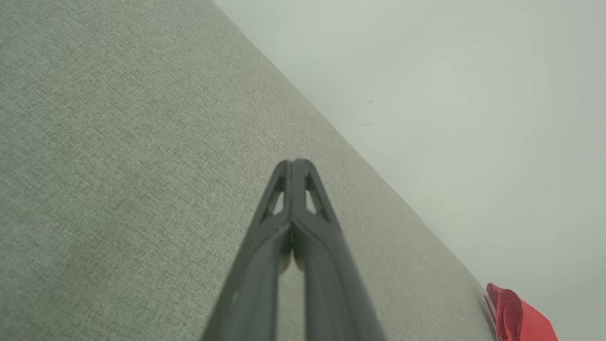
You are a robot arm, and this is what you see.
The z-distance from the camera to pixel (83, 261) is 156 mm.
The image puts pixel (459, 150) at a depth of 727 mm.
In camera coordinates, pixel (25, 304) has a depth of 133 mm.
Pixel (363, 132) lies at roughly 710 mm from the camera.
